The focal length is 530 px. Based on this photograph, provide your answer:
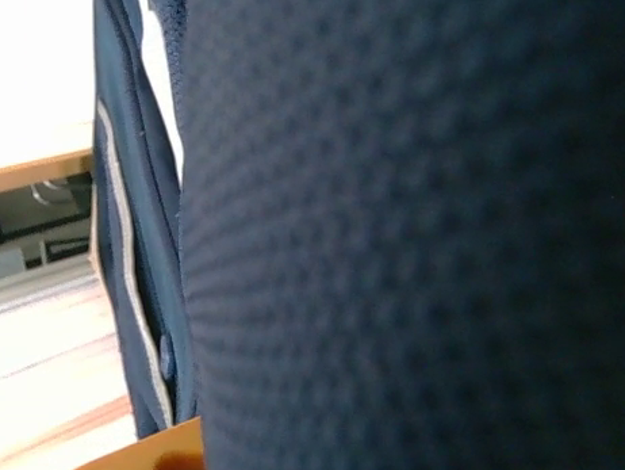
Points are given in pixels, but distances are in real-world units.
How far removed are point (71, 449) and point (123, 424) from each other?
80mm

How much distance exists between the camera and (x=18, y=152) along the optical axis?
23.68 inches

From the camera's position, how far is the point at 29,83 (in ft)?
1.703

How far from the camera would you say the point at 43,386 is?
2.572 feet

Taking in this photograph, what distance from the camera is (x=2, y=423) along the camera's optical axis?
0.746m

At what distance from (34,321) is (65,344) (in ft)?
0.200

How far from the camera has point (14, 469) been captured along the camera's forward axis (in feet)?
2.394

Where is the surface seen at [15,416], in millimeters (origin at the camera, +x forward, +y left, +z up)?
(755, 435, -266)

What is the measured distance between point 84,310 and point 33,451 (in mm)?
217

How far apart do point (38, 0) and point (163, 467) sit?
0.493 m

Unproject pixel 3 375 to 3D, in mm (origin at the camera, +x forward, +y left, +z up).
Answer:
(769, 463, -211)

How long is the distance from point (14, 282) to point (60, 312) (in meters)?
0.088

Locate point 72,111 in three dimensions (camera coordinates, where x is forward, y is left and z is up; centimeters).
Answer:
(59.4, 27.7, 14.2)

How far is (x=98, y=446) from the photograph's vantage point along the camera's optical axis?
781 mm

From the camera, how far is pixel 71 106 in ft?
1.922

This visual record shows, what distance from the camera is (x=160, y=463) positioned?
7.1 centimetres

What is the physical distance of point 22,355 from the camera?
0.789m
